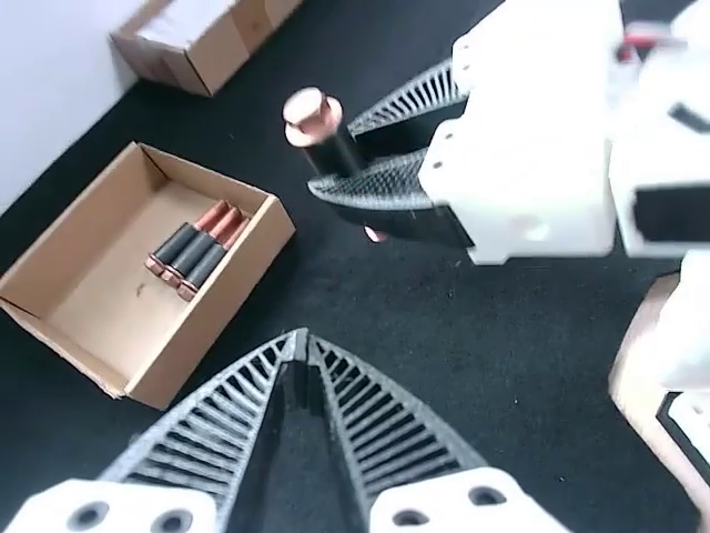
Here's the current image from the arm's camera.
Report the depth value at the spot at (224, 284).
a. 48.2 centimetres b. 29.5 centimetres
b. 29.5 centimetres

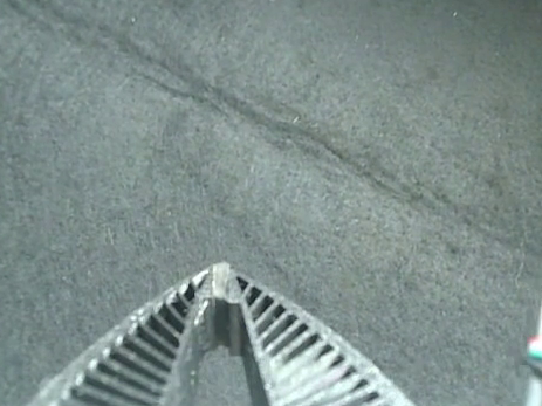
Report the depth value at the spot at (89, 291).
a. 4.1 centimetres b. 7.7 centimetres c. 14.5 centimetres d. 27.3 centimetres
c. 14.5 centimetres

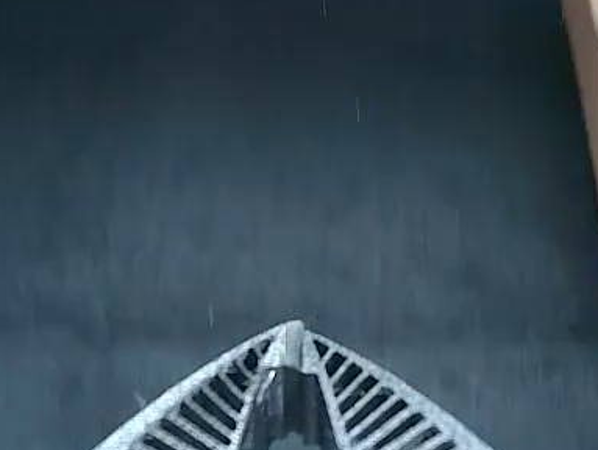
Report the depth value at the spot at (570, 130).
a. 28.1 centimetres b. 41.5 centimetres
a. 28.1 centimetres

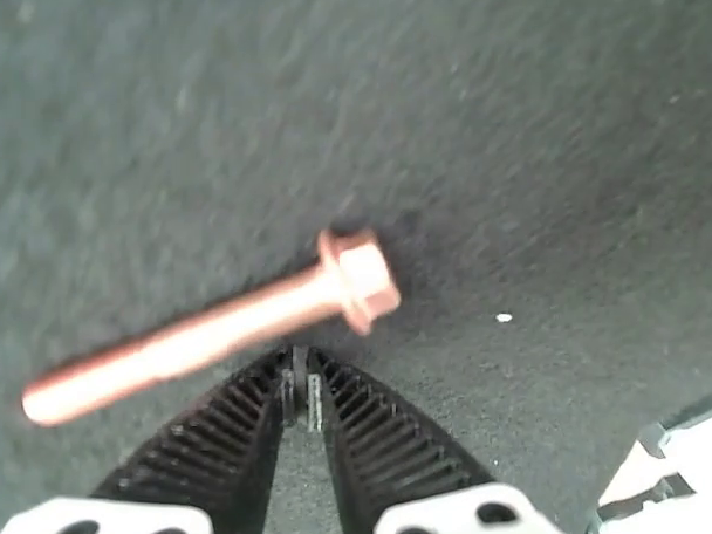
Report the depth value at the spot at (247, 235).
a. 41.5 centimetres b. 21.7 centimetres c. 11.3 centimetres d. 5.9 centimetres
c. 11.3 centimetres

